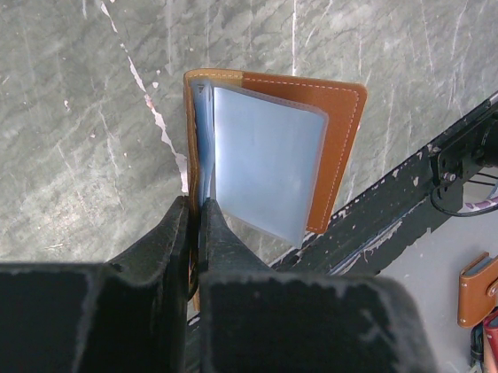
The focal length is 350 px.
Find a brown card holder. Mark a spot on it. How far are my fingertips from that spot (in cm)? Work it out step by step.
Where the fingertips would meet: pixel (216, 206), depth ~ 14.9 cm
Brown card holder: pixel (478, 286), depth ~ 50.6 cm
Forward = object depth - fingertip depth = 50.6 - 14.9 = 35.7 cm
Right of the fingertips ~ 39.0 cm
Down from the fingertips ~ 16.4 cm
Straight-line distance = sqrt(forward**2 + right**2 + down**2) = sqrt(35.7**2 + 39.0**2 + 16.4**2) = 55.4 cm
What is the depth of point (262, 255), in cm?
32.4
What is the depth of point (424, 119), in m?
0.38
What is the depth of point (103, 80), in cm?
22.3
